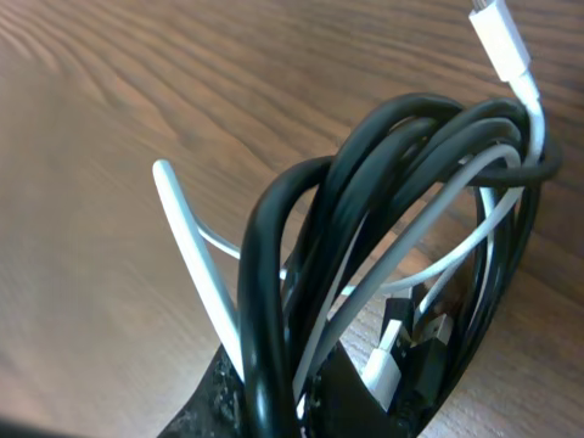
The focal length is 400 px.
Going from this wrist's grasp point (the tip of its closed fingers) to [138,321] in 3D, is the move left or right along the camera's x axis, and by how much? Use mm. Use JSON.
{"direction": "left", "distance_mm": 80}

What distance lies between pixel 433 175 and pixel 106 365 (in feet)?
0.699

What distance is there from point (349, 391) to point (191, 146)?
19.3cm

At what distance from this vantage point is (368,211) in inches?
3.06

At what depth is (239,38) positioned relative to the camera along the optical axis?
233 millimetres

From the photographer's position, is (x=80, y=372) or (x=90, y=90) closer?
(x=80, y=372)

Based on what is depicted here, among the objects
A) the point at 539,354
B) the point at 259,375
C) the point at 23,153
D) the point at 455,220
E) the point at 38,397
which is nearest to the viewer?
the point at 259,375

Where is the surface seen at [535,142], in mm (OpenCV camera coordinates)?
(67, -21, 111)

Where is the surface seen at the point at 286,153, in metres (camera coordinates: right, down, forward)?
(-0.003, -0.033, 0.199)

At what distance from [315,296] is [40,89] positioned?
354mm

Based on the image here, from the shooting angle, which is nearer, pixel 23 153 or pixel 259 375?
pixel 259 375

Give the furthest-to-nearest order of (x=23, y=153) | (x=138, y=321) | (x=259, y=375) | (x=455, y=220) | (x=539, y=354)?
(x=23, y=153)
(x=138, y=321)
(x=455, y=220)
(x=539, y=354)
(x=259, y=375)

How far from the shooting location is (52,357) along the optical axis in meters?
0.240

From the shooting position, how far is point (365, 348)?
0.161 m

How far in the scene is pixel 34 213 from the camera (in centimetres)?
28.4

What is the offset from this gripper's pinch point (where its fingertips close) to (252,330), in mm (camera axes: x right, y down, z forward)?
(-1, -17, -32)

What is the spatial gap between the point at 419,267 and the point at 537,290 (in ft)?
0.130

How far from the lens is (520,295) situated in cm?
14.3

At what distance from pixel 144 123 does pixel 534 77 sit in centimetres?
21.4

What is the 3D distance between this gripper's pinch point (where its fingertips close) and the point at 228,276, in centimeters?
11.5

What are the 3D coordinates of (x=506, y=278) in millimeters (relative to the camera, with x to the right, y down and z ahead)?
(70, 19, 133)

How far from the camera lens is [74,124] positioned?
288 millimetres

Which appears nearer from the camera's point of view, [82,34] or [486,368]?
[486,368]

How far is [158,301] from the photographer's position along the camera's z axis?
0.699 ft

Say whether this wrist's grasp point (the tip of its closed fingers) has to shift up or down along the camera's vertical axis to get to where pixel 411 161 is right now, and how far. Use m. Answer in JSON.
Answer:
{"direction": "up", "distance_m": 0.046}

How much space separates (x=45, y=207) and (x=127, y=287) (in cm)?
11.3

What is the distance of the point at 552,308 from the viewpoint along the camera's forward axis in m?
0.138
